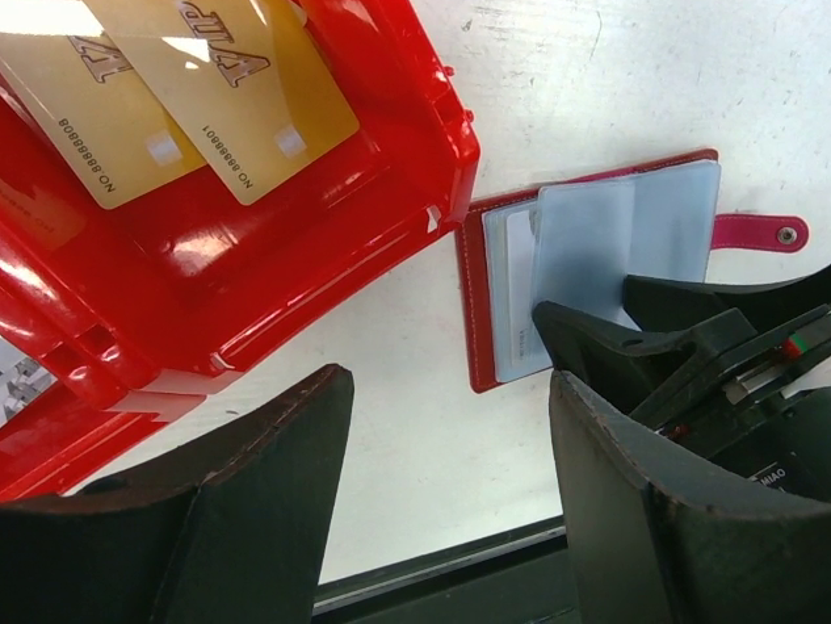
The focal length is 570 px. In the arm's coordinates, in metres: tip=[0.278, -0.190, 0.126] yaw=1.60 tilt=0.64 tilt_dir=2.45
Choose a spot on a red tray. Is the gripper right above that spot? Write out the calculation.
Red tray: at (158, 279)
Spot straight below the gripper: (362, 283)
Error right in the image ~ -0.069 m
Error up in the image ~ 0.004 m
Image right, in the arm's axes = (cos(yaw), sin(yaw)) = (cos(1.60), sin(1.60)) = (-0.029, 1.000)
Image up, in the arm's axes = (-sin(yaw), cos(yaw)) = (-1.000, -0.029)
Move = error right * image right + error up * image up = -0.069 * (-0.029, 1.000) + 0.004 * (-1.000, -0.029) = (-0.002, -0.069) m
New position = tip + move = (0.278, -0.190) + (-0.002, -0.069) = (0.276, -0.259) m
Distance to move = sqrt((-0.002)**2 + (-0.069)**2) = 0.069 m
Lined up (within 0.02 m)? 0.069 >= 0.02, so no
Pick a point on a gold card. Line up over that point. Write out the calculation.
Gold card: at (221, 51)
Spot straight below the gripper: (362, 283)
Error right in the image ~ -0.036 m
Error up in the image ~ 0.081 m
Image right, in the arm's axes = (cos(yaw), sin(yaw)) = (cos(1.60), sin(1.60)) = (-0.029, 1.000)
Image up, in the arm's axes = (-sin(yaw), cos(yaw)) = (-1.000, -0.029)
Move = error right * image right + error up * image up = -0.036 * (-0.029, 1.000) + 0.081 * (-1.000, -0.029) = (-0.080, -0.038) m
New position = tip + move = (0.278, -0.190) + (-0.080, -0.038) = (0.198, -0.228) m
Distance to move = sqrt((-0.080)**2 + (-0.038)**2) = 0.089 m
Already lined up (within 0.02 m)? 0.089 >= 0.02, so no
